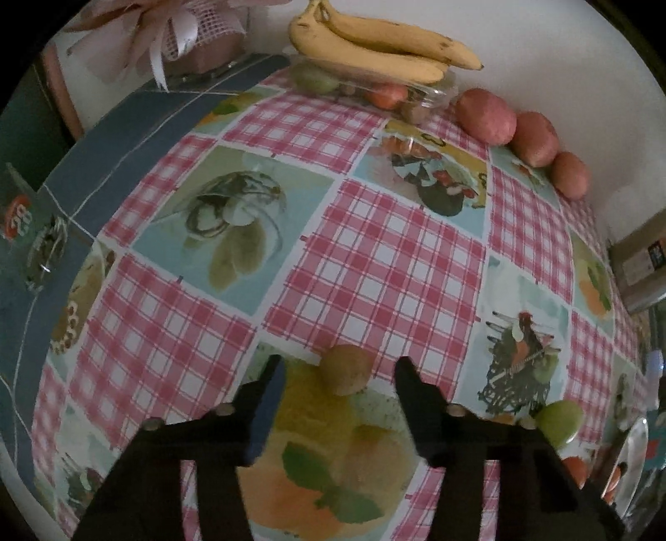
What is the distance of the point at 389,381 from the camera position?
13.3 centimetres

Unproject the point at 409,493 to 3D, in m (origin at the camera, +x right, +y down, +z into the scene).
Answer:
(0.042, 0.116, 0.111)

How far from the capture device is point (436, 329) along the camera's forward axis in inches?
5.75

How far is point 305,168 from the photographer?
0.569 feet

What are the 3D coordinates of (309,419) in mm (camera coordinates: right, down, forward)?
(-14, 66, 121)

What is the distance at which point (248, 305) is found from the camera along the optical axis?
13.7 centimetres

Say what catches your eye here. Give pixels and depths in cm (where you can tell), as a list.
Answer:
- worktop (375,258): 15.6 cm
- clear tray (433,94)
- small brown fruit (346,369): 11.2 cm
- green apple (560,421)

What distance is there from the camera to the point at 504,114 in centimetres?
18.5

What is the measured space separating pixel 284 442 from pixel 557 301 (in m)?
0.242

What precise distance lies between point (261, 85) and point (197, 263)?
0.240 meters

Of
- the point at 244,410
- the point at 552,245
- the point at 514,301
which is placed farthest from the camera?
the point at 552,245

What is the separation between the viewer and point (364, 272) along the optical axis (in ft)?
0.499

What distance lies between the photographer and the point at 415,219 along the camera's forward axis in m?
0.170

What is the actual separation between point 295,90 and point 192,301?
248 millimetres

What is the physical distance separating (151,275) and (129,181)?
0.113 m

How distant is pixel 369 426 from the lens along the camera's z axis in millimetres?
123

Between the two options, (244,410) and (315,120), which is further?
(315,120)
